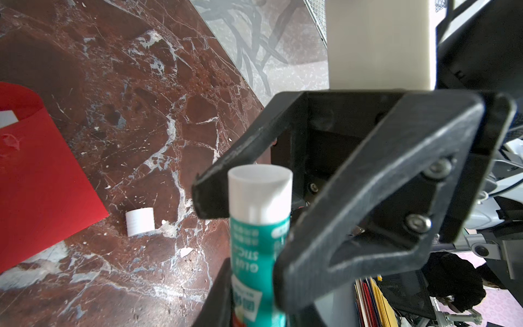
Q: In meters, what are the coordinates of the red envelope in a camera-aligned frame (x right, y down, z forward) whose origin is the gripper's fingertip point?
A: (-0.175, -0.017, 0.058)
